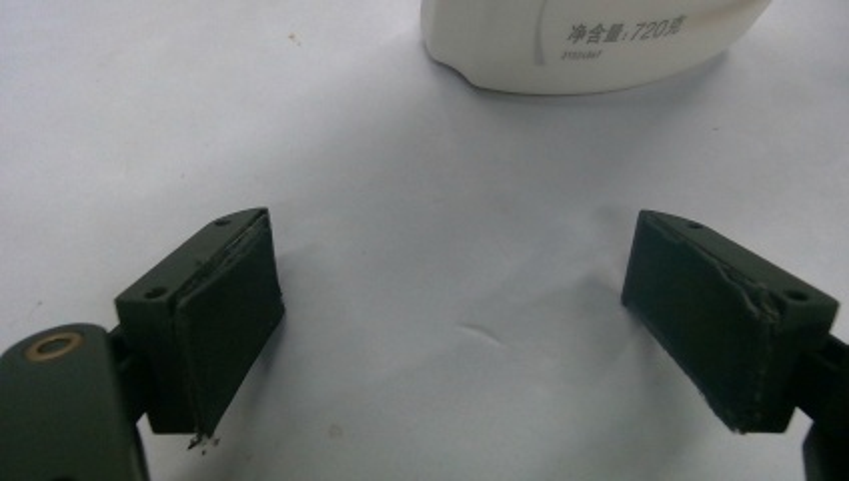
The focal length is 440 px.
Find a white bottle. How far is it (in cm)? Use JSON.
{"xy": [525, 45], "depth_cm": 10.9}
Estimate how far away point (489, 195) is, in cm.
11.5
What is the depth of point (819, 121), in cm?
12.7
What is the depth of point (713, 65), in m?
0.135
